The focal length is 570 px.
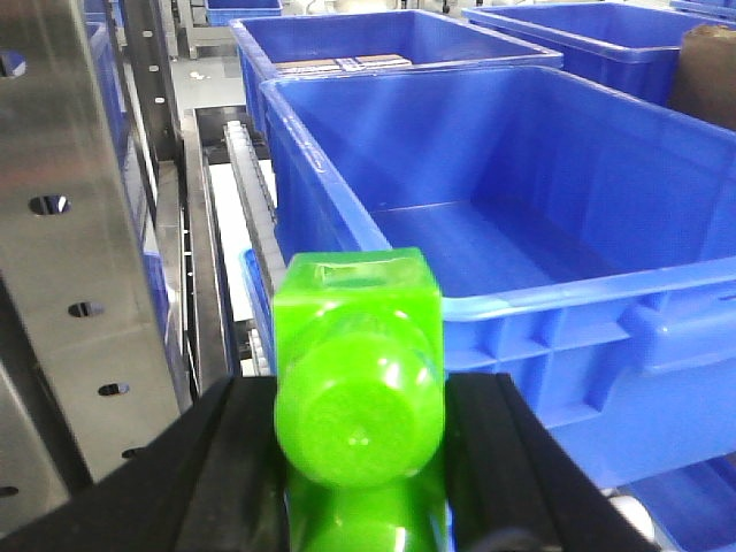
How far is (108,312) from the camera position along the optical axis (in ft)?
0.77

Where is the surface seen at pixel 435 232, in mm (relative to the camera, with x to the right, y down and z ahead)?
(89, -21, 623)

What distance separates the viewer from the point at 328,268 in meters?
0.11

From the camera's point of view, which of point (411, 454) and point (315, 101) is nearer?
point (411, 454)

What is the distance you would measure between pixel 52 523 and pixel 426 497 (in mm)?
57

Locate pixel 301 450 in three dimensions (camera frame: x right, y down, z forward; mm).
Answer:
(-8, 30, 86)

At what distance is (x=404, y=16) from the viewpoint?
988 mm

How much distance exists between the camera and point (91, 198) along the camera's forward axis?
0.681 ft

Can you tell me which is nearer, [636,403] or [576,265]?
[636,403]

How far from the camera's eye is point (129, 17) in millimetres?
800

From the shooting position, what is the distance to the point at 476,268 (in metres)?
0.56

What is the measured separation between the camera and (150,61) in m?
0.80

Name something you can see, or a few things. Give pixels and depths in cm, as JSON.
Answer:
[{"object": "bright green block", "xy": [358, 346], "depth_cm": 8.6}]

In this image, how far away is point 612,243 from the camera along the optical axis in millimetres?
543

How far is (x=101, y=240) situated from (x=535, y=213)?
53.3cm

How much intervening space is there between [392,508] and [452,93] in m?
0.58

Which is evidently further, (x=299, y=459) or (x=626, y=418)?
(x=626, y=418)

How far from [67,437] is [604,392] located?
0.858ft
